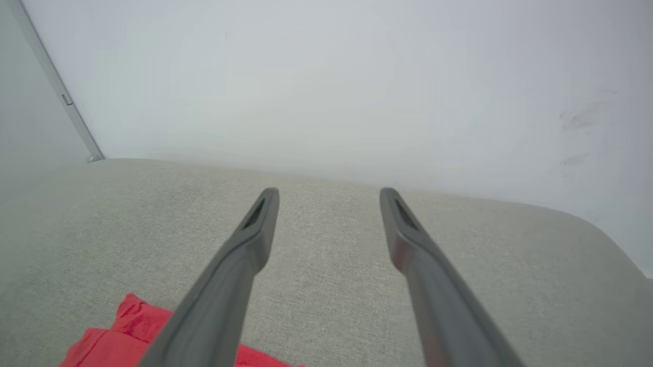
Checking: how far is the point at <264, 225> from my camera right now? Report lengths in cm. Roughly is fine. around 9 centimetres
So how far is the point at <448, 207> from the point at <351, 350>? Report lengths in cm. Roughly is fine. around 28 centimetres
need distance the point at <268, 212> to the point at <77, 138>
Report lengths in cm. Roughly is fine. around 116 centimetres
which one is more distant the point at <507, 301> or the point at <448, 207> the point at <448, 207>
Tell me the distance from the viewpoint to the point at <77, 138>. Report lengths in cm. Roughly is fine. around 86 centimetres
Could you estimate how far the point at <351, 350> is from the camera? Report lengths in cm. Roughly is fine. around 24 centimetres
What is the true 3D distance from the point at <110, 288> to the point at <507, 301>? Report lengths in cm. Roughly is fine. around 46 centimetres
